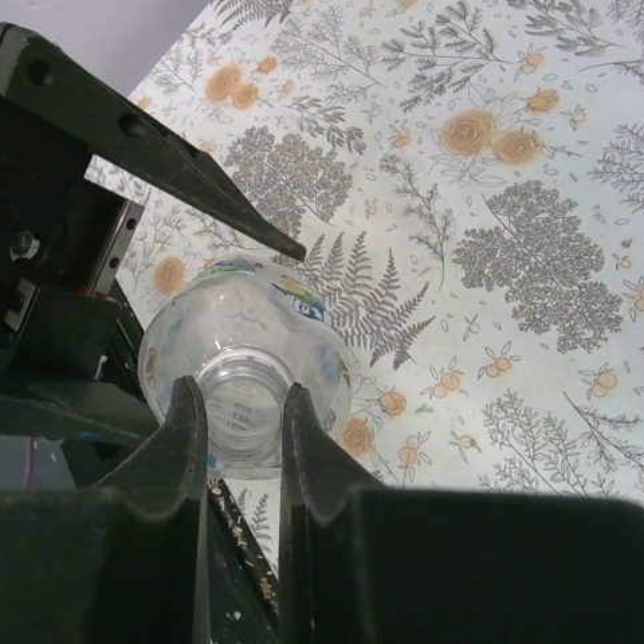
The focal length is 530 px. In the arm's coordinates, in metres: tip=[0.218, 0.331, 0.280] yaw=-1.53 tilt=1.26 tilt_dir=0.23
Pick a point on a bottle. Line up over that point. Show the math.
Bottle: pixel (246, 329)
Where the gripper would land: (251, 395)
Gap right in the image ≈ -0.005 m
Gap up in the image ≈ 0.022 m
Image right, in the arm's axes = (cos(yaw), sin(yaw)) = (cos(-1.53), sin(-1.53)) = (0.041, -0.999)
Image up, in the arm's axes = (-sin(yaw), cos(yaw)) = (0.999, 0.041)
Move = gap right · image right + gap up · image up = -0.005 · (0.041, -0.999) + 0.022 · (0.999, 0.041) = (0.022, 0.006) m
Target = tip + move = (0.218, 0.331) + (0.022, 0.006) = (0.240, 0.337) m
Distance to move = √(0.022² + 0.006²) = 0.023 m
Lined up to begin with (within 0.02 m)? 0.023 ≥ 0.02, so no
